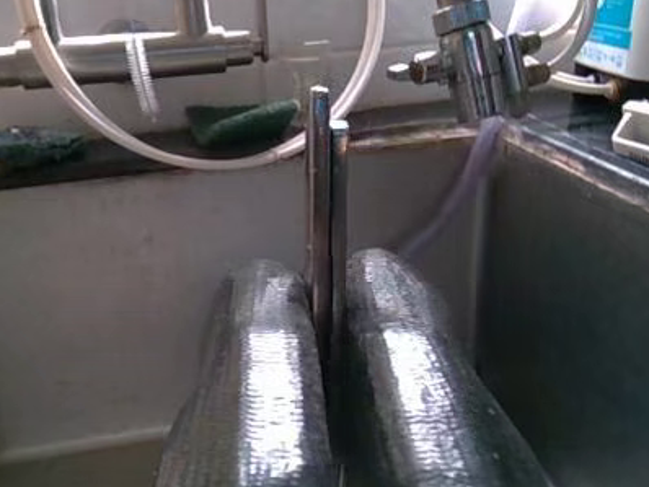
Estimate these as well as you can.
[request] how far between the thin metal utensil @ column 322, row 189 and pixel column 346, row 316
[m] Number only.
[reply] 0.016
[request] Am I right that pixel column 88, row 21 is closer to the camera than the thin metal utensil @ column 322, row 189, or not?
[reply] No.
[request] From pixel column 635, row 370, how far is pixel column 485, row 25, in m? Number only.
[reply] 0.196
[request] what is distance of pixel column 485, row 25 to the camera
[m] Number only.
[reply] 0.296
[request] How far is it from pixel column 503, row 92 over to pixel column 139, row 87, in m? Number only.
[reply] 0.217
[request] Taking depth into account, what's the distance between pixel column 88, row 21 and pixel column 361, row 137, in m? Number only.
[reply] 0.205
[request] Tell me whether pixel column 361, row 137 is closer to the camera than pixel column 635, row 370.
[reply] No.
